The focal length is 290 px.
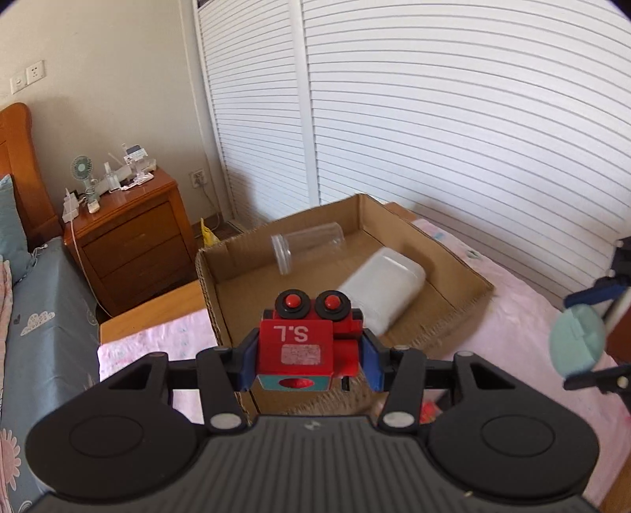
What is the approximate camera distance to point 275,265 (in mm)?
407

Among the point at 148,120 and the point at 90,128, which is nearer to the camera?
the point at 90,128

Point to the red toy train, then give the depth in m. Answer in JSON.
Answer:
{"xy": [307, 343], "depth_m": 0.128}

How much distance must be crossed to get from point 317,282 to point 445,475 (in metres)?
0.335

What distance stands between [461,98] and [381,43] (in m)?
0.194

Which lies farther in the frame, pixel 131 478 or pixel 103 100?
pixel 103 100

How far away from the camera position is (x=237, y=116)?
1.047 metres

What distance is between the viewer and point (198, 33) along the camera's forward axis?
36.99 inches

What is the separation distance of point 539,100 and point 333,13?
0.458m

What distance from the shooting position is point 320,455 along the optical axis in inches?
1.94

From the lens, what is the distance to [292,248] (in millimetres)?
367

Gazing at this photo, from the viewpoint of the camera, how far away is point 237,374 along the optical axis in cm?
9.8

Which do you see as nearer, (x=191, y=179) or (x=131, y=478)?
(x=131, y=478)

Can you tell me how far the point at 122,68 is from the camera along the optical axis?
2.806ft

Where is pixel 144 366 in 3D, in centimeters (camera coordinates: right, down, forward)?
(-5.5, 3.4, 8.2)

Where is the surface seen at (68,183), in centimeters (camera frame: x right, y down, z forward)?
(-103.1, -34.6, 89.0)

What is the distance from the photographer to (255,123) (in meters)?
0.974

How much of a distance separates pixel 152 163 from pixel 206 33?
626mm

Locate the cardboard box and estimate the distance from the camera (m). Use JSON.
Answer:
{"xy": [465, 272], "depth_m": 0.273}
